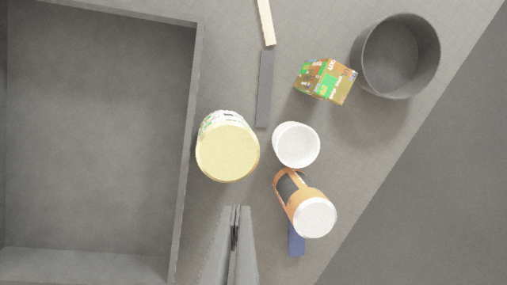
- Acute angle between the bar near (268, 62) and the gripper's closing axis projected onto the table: 85°
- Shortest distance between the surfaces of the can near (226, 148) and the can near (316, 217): 2.4 inches
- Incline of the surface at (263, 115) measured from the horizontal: 0°
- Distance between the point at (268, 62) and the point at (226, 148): 6.2 inches
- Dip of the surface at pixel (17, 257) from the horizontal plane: 90°
